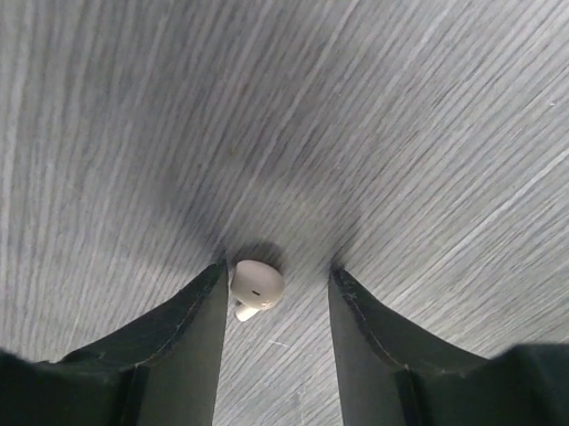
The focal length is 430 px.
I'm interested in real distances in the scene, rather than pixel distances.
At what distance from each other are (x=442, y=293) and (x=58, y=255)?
0.14m

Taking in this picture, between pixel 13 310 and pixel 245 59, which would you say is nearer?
pixel 245 59

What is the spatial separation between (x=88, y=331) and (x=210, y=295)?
9.5 centimetres

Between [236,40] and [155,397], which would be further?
[236,40]

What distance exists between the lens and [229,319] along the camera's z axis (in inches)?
6.62

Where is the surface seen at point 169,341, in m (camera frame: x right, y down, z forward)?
(-0.022, 0.025, 0.082)

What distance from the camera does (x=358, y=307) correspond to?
103mm

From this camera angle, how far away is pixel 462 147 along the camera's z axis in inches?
4.51

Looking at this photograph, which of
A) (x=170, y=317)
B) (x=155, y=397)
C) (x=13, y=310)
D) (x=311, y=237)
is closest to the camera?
(x=155, y=397)

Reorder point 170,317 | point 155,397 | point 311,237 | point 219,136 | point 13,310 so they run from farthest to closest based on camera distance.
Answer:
point 13,310 > point 311,237 > point 219,136 > point 170,317 > point 155,397

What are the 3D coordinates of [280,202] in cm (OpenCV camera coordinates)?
(-0.1, -0.3, 13.0)

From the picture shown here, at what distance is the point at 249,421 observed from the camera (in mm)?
224

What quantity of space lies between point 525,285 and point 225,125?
0.11m

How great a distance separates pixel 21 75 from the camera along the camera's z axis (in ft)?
0.35

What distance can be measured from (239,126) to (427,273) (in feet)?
0.26

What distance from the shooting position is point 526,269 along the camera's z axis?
14.2 cm

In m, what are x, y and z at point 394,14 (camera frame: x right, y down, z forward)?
(0.024, -0.043, 0.095)

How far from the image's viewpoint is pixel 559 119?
0.11 metres

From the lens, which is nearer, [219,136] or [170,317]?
[170,317]

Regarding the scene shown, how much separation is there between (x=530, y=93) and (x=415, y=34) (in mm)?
33

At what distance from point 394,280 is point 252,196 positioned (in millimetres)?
59

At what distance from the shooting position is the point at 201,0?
0.10 metres

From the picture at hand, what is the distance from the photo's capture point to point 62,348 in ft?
0.62
